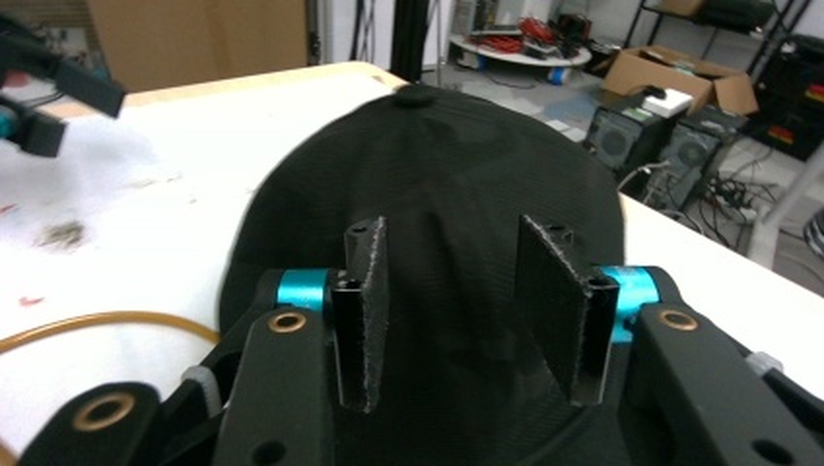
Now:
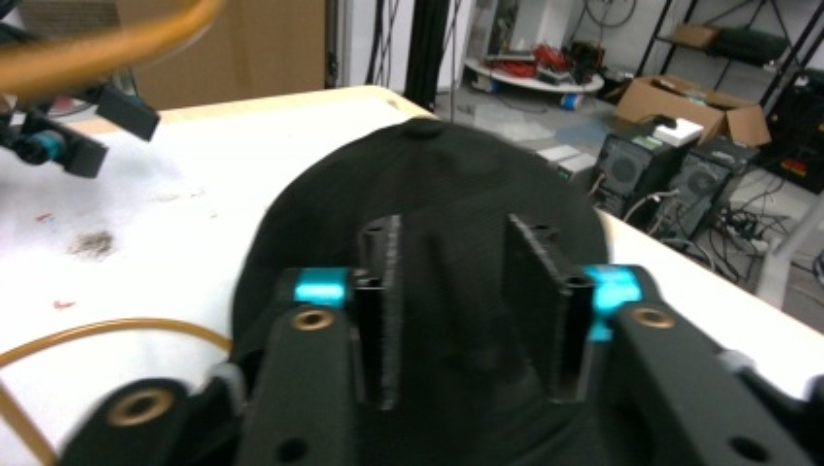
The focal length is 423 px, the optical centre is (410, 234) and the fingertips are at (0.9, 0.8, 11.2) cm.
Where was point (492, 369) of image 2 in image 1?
[505, 361]
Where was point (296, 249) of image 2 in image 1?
[283, 240]
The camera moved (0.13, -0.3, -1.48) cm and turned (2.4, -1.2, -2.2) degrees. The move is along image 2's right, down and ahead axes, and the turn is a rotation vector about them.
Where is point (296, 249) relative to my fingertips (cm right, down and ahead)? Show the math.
Same point in image 1: (283, 240)
Lens distortion: small
With the camera's turn undone = (283, 240) rotated by (-2.4, 1.2, 2.2) degrees = (292, 253)
Disparity in x = 292 - 296 = -4 px, too small to triangulate
Estimated depth ~ 15.8 cm
Right of the camera = (x - centre x) * depth / focal length = (296 - 410) * 15.8 / 423 = -4.3 cm
Down from the camera = (y - centre y) * depth / focal length = (249 - 234) * 15.8 / 423 = 0.6 cm
From the fingertips = (right, down, depth) - fingertips = (-4.3, 0.6, 15.8) - (0.9, 0.8, 11.2) = (-5.2, -0.2, 4.6) cm
Would closing now pinch that exact spot? no
